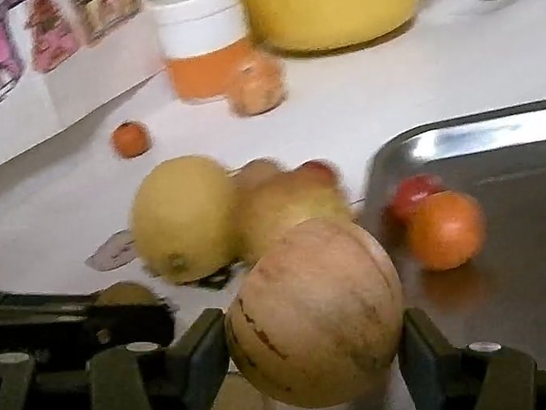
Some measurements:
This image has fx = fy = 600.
Q1. With two side-by-side cameras at this spot, which would have the smaller pixel offset between views: the orange tangerine located at 444,229 or the tan striped melon?
A1. the orange tangerine

Q2. To correct an aim that landed on the orange tangerine located at 444,229 when the tan striped melon was the target, which way in the image should it move, left or right?
A2. left

Q3. To line the orange tangerine located at 444,229 up vertically with the tan striped melon in the picture, must the orange tangerine located at 444,229 slide to the left?
A3. yes

Q4. Which fits the blank to make this false, closer to or farther from: 'the tan striped melon is ___ the camera than the orange tangerine located at 444,229'?
A4. farther from

